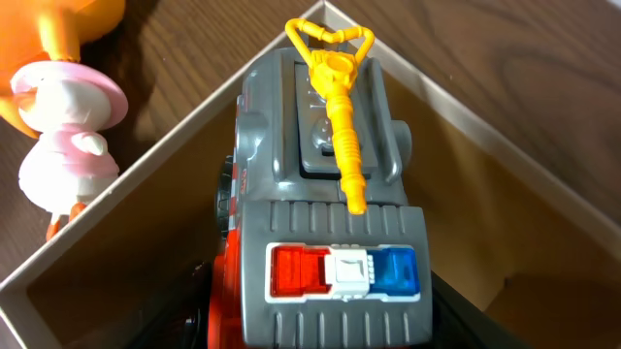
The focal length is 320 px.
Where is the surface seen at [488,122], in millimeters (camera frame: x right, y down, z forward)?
(136, -38, 235)

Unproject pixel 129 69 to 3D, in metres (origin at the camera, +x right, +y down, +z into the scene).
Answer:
(-0.145, -0.084, 0.254)

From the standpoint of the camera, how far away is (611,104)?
0.235 meters

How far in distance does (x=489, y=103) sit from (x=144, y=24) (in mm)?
288

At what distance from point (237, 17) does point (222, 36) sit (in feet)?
0.069

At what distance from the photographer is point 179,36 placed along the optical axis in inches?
10.25

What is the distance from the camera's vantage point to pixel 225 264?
0.066 meters

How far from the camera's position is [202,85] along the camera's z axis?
9.78 inches

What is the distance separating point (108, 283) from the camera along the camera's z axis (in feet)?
0.557

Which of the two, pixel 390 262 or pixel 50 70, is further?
pixel 50 70

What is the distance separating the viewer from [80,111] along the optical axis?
0.201 metres

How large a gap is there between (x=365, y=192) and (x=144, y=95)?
0.239 metres

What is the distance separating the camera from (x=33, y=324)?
0.119 m

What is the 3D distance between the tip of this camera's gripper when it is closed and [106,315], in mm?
120

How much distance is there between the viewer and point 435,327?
6.5cm

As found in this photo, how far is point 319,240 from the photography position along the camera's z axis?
0.198ft

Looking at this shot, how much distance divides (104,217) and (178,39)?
18.1cm

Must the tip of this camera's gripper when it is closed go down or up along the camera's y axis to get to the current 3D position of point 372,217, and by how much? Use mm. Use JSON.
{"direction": "up", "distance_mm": 26}

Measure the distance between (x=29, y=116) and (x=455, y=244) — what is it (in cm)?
28.6

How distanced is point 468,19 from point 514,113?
0.287 feet

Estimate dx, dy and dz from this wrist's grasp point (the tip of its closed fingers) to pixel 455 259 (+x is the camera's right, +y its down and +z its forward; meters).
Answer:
(0.097, 0.022, 0.111)

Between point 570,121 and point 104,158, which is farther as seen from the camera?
point 570,121

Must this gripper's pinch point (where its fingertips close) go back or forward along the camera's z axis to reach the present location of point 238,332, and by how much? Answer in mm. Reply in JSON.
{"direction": "back", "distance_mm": 33}

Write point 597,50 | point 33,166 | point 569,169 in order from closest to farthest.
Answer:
point 33,166 → point 569,169 → point 597,50

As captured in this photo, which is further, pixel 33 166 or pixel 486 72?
pixel 486 72

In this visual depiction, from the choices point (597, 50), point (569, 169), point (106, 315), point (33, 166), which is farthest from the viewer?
point (597, 50)

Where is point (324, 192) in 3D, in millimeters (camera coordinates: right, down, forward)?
(4, 4, 65)
